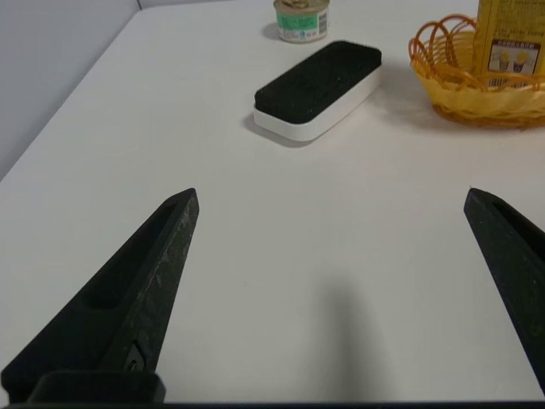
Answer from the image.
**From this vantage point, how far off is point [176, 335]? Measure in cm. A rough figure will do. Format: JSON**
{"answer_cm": 20}

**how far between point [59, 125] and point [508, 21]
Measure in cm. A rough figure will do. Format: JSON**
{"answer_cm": 39}

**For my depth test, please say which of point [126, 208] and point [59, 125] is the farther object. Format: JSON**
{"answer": "point [59, 125]"}

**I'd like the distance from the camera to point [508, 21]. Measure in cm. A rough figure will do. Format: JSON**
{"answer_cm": 24}

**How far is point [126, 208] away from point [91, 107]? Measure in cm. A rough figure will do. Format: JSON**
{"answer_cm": 17}

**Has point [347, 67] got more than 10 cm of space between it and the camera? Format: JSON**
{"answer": true}

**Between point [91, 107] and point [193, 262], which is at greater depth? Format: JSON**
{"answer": "point [91, 107]"}

